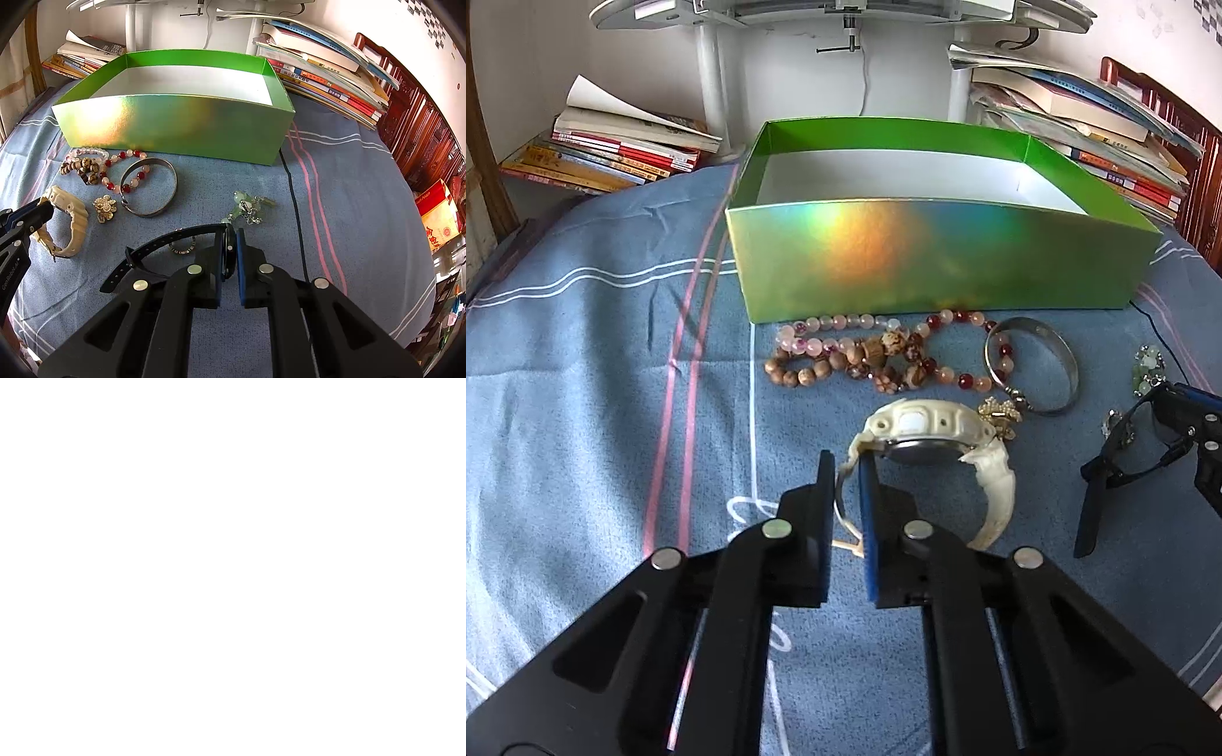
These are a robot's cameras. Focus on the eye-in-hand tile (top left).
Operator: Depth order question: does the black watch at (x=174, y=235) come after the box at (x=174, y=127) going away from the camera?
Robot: no
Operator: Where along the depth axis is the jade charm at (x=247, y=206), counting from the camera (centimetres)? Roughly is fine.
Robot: About 15 cm.
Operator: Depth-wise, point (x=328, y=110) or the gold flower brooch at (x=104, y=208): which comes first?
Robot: Should be the gold flower brooch at (x=104, y=208).
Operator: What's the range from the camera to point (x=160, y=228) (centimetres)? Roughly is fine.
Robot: It's 14 cm away.
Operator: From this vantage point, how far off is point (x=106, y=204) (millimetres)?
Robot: About 130 mm from the camera.
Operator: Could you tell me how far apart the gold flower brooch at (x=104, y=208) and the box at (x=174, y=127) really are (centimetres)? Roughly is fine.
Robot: About 10 cm, straight-line.
